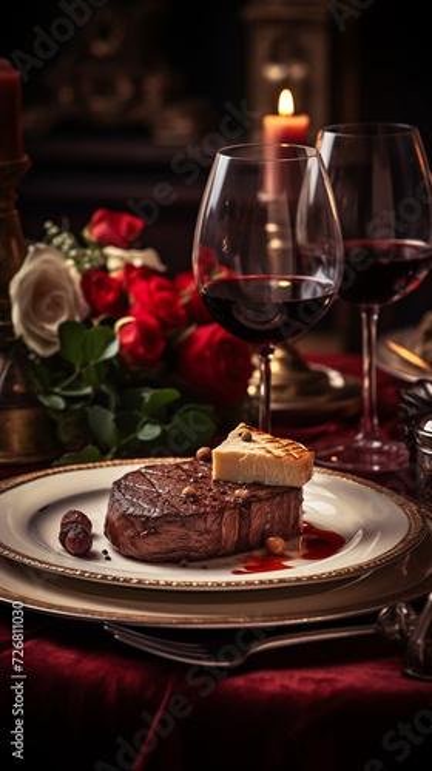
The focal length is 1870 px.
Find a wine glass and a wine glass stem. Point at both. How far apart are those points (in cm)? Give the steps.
Wine glass: pixel (267, 247), depth ≈ 123.9 cm
Wine glass stem: pixel (369, 375), depth ≈ 143.0 cm
Difference across the image ≈ 11.8 cm
Depth difference = 143.0 - 123.9 = 19.1 cm
Distance = sqrt(difference across the image^2 + depth difference^2) = sqrt(11.8^2 + 19.1^2) = 22.5 cm
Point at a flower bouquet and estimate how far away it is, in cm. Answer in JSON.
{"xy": [121, 346], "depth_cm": 140.0}
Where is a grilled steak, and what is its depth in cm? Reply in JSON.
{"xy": [195, 514], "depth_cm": 110.2}
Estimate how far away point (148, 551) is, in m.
1.11
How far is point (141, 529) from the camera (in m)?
1.10
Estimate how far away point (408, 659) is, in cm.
103.0
